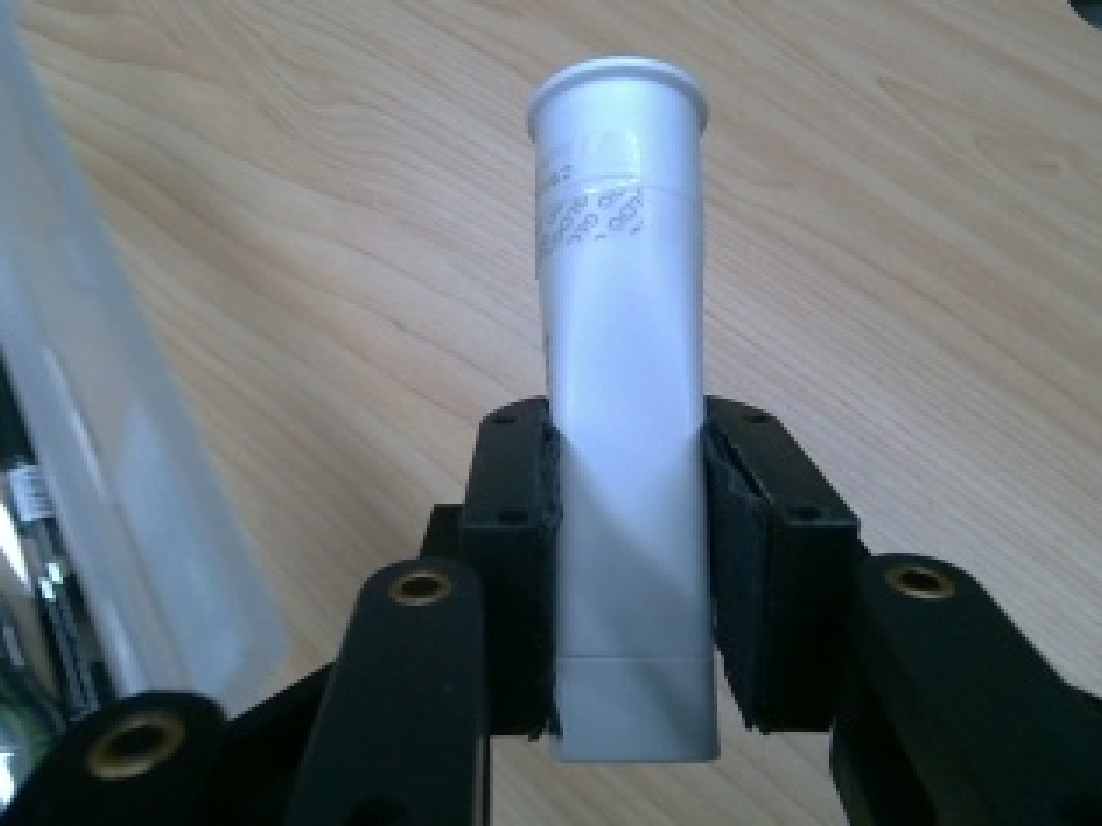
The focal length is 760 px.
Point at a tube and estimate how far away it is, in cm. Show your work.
Location: (624, 369)
Edges: (616, 57), (628, 761)
Size in pixels = sqrt((628 - 616)**2 + (761 - 57)**2) = 704 px
Real size ~ 9.1 cm
Distance = focal length * real size / size in pixels = 760 * 9.1 / 704 = 9.8 cm
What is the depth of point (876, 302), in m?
0.23
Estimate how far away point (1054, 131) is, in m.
0.25
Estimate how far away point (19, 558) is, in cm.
19.2
